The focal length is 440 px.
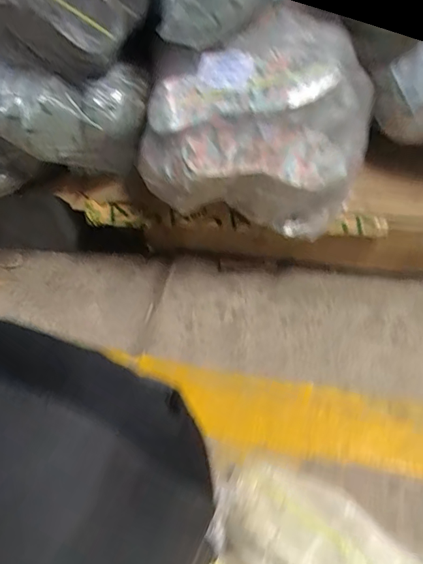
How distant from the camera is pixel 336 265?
811 millimetres

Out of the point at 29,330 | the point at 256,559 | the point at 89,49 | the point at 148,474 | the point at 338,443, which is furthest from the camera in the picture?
the point at 338,443

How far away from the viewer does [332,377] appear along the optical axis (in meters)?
0.680

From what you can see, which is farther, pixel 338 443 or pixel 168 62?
pixel 338 443

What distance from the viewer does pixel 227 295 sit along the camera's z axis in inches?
30.76

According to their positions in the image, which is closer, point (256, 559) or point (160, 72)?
point (256, 559)

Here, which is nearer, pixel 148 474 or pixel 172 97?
pixel 148 474

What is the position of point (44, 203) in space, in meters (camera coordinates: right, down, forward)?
(-0.283, -0.132, 0.753)

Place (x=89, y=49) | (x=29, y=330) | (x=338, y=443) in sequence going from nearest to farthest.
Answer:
(x=29, y=330)
(x=89, y=49)
(x=338, y=443)

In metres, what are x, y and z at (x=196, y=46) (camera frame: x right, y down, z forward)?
(-0.020, -0.326, 0.616)

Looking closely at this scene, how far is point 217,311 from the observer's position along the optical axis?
0.781 meters

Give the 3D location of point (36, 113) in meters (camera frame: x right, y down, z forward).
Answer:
(-0.239, -0.230, 0.608)

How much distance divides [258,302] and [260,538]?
400 mm

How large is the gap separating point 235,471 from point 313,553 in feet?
0.398

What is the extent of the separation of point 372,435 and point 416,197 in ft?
1.277

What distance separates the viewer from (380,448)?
666mm

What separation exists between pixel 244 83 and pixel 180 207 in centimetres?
20.2

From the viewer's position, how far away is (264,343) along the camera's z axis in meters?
0.704

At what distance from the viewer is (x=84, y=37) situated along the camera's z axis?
0.566 m

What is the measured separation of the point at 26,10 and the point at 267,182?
14.99 inches

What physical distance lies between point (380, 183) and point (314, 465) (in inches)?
18.42

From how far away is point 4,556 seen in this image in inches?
6.71

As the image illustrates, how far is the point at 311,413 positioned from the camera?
2.251ft
